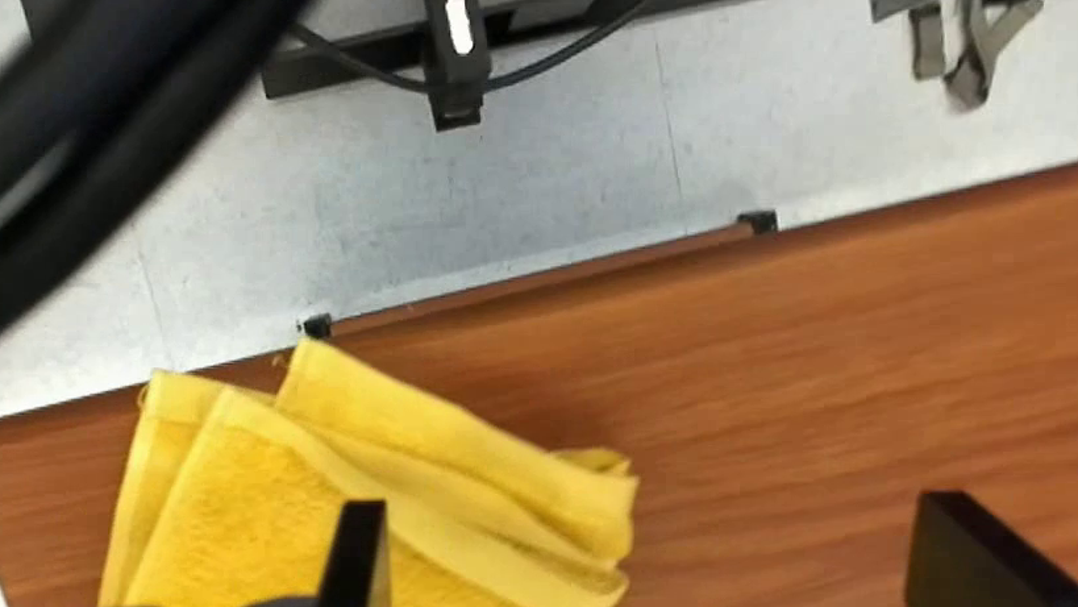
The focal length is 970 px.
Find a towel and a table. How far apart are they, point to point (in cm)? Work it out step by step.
Towel: at (435, 512), depth: about 33.1 cm
Table: at (831, 381), depth: about 35.8 cm
Gap across the image: about 15.2 cm
Depth gap = 35.8 - 33.1 = 2.7 cm
Total distance = sqrt(gap across the image^2 + depth gap^2) = sqrt(15.2^2 + 2.7^2) = 15.4 cm
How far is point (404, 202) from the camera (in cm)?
101.5
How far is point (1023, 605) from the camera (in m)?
0.124
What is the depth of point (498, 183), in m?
1.019
